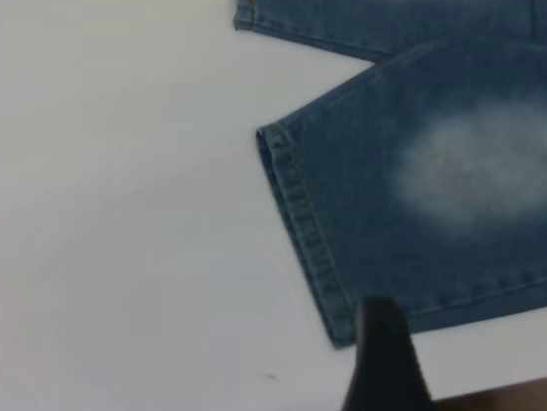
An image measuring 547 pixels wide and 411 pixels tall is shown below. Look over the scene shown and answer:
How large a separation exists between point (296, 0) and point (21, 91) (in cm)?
24.1

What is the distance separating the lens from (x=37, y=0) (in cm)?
55.5

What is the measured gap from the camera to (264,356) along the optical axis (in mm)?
412

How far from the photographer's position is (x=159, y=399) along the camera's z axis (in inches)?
15.86

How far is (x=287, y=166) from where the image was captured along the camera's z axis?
0.462 metres

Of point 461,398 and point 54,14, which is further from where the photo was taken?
point 54,14

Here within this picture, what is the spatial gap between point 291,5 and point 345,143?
0.424 ft

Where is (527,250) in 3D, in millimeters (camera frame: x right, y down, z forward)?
(179, 31, 430)

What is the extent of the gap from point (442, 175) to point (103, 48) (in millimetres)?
305

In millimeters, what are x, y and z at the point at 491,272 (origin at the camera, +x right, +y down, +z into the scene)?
(152, 47, 426)

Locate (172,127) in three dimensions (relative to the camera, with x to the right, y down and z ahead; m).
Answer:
(-0.082, -0.063, 0.490)

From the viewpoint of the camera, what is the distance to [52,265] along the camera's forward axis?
0.446 metres

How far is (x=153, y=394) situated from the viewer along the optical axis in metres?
0.404

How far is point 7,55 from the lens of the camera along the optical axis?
528mm

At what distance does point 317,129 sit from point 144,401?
0.758 ft

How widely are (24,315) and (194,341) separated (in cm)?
12.2

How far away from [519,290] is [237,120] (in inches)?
9.71

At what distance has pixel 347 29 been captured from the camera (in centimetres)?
48.4

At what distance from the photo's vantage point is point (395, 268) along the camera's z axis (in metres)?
0.427
